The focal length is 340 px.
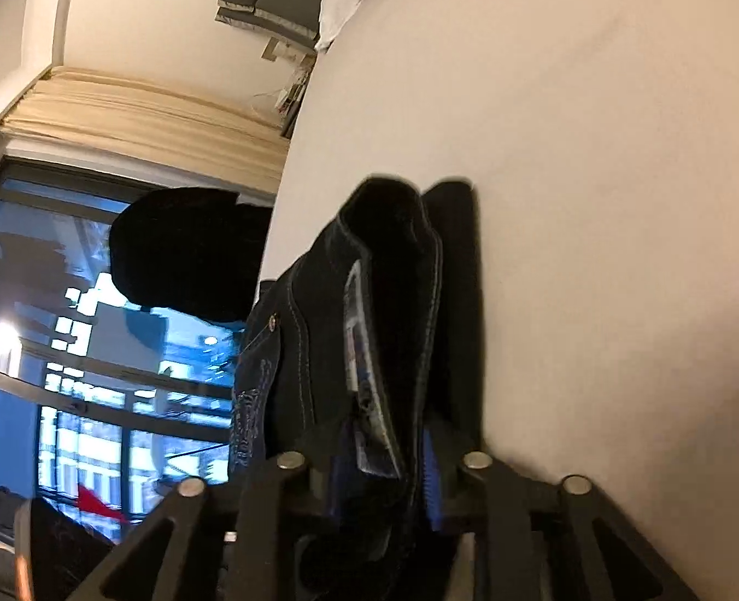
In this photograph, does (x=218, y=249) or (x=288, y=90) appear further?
(x=288, y=90)

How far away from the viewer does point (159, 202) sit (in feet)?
3.554

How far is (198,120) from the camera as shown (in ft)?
4.892

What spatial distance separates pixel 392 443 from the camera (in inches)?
3.96

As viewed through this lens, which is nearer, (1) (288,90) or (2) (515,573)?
(2) (515,573)

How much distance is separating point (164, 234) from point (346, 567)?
124.0 centimetres

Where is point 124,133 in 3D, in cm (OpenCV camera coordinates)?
(-129.1, -87.5, 123.0)

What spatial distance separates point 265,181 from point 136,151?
2.430 feet

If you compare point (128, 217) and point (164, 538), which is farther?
point (128, 217)

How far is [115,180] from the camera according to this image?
4.365 feet

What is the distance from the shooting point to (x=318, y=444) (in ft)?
0.269

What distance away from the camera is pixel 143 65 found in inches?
52.06

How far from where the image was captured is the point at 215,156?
150.1 cm

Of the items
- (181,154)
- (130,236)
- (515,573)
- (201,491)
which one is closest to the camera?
(515,573)

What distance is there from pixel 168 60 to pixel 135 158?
2.449 feet

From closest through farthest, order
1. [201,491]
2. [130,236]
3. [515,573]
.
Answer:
[515,573] → [201,491] → [130,236]

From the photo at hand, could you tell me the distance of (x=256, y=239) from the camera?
1213 mm

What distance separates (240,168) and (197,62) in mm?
844

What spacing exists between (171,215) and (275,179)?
705 millimetres

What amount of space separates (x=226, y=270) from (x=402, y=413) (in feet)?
3.759

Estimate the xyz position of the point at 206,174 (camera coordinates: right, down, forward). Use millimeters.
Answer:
(-826, -633, 1457)

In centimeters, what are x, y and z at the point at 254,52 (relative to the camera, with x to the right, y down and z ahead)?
(-68.9, -145.0, 147.6)

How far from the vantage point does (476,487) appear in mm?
65
